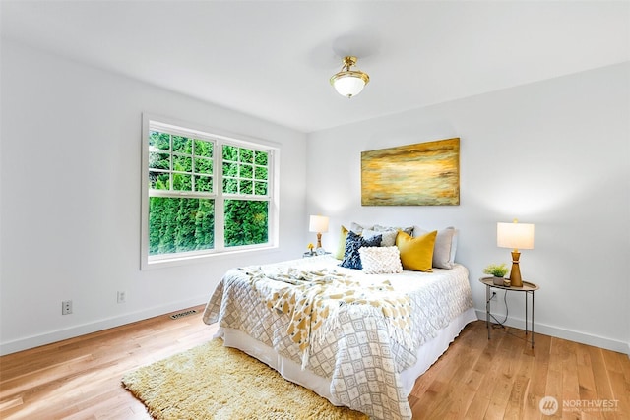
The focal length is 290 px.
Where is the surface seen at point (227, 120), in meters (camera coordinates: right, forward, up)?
(-1.13, 3.75, 1.17)

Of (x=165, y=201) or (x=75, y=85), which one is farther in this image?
(x=165, y=201)

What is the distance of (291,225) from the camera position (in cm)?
465

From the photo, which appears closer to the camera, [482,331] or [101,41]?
[101,41]

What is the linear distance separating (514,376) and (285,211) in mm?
3332

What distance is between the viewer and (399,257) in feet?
9.35

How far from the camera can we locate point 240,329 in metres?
2.35

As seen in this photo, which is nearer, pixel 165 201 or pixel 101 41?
pixel 101 41

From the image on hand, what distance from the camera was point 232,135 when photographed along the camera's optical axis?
379cm

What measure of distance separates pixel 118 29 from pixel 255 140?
2075 mm

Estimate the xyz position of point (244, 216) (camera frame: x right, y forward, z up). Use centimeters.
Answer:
(-101, 415, -10)

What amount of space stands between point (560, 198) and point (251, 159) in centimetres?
363

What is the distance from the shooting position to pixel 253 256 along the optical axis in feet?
13.5

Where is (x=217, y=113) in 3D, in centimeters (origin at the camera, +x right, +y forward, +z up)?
(-123, 364, 122)

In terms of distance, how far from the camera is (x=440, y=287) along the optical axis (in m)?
2.46

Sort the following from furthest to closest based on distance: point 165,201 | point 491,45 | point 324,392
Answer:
point 165,201 > point 491,45 > point 324,392

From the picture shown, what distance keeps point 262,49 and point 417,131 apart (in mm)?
2161

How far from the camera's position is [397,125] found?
379 centimetres

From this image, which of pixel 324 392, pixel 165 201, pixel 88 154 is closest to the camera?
pixel 324 392

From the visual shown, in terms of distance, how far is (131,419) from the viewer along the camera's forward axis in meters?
1.64

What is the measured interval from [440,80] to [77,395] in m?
3.82

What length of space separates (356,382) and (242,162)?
3.24 metres

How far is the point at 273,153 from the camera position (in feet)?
14.7
